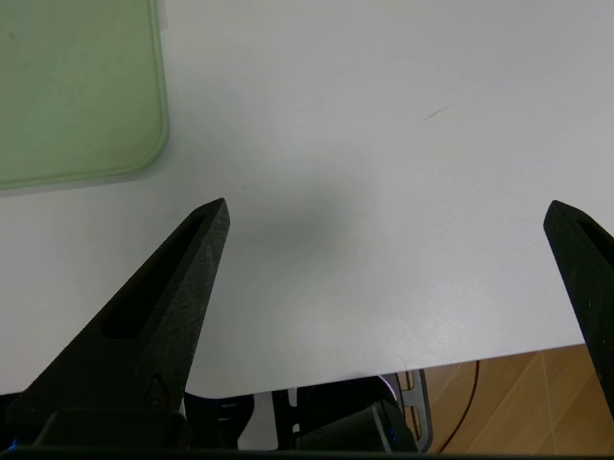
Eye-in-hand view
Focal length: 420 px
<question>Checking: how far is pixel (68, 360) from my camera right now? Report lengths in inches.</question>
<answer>Approximately 3 inches.</answer>
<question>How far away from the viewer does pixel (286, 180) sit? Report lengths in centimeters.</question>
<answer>Approximately 31 centimeters.</answer>
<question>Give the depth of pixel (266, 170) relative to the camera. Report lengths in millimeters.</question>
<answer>Approximately 315 millimeters.</answer>
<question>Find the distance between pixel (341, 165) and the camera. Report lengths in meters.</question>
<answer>Approximately 0.31 meters.</answer>
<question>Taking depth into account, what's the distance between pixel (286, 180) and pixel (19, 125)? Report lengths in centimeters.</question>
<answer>Approximately 20 centimeters.</answer>
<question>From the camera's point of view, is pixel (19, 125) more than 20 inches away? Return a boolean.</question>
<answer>False</answer>
